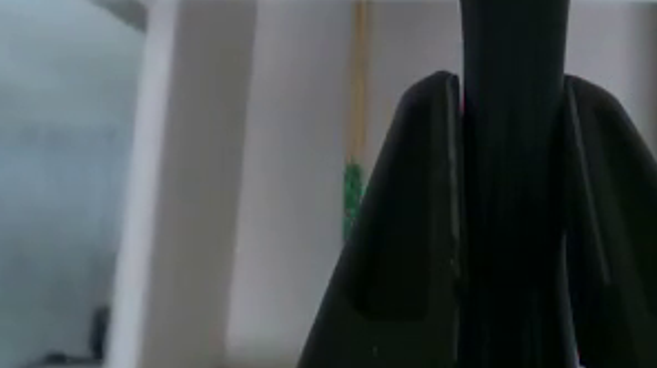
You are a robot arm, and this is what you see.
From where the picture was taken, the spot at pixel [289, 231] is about 54 cm away.
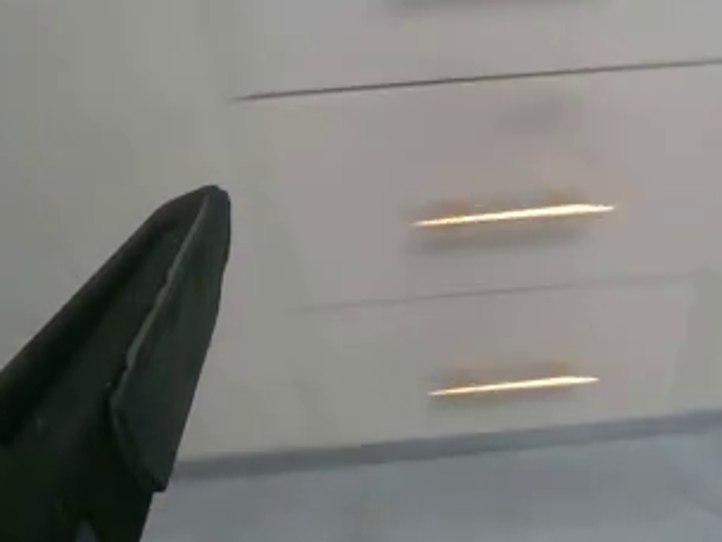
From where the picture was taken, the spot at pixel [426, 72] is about 57 cm away.
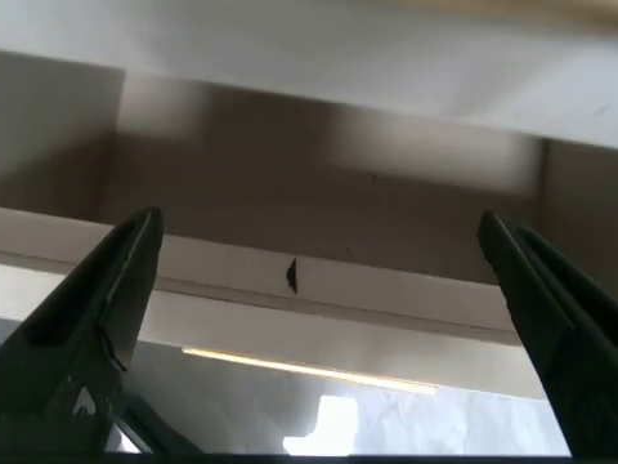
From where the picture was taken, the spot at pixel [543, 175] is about 29 cm away.
